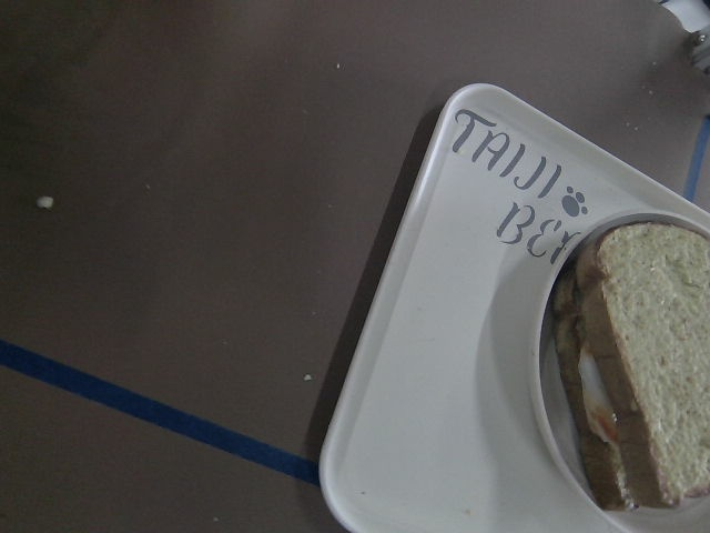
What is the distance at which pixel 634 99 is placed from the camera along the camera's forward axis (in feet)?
1.20

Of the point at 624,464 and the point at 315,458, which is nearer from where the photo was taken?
the point at 315,458

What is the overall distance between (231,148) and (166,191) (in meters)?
0.04

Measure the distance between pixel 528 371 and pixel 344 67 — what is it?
207 millimetres

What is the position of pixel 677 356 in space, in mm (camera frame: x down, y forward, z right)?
(49, 287, 180)

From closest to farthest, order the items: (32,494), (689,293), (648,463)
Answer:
(32,494), (648,463), (689,293)

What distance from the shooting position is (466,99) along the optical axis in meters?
0.32

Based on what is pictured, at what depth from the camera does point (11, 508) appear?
218 millimetres

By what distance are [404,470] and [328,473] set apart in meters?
0.04

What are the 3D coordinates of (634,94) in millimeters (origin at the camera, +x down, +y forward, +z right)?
(-124, 365, 198)

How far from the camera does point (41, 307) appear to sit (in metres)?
0.23

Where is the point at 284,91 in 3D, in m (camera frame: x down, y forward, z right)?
(-0.098, 0.284, -0.039)

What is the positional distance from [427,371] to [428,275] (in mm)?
53

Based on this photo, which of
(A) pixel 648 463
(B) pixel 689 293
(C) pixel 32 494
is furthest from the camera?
(B) pixel 689 293

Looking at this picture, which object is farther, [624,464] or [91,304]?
[624,464]

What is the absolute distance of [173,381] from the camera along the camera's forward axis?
0.24 m

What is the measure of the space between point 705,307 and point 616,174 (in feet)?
0.33

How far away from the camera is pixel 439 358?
0.29m

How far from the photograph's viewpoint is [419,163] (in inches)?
11.95

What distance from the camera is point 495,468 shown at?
0.29 metres

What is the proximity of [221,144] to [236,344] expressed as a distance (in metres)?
0.10

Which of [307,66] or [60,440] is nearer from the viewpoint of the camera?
[60,440]

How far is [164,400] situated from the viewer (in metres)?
0.24
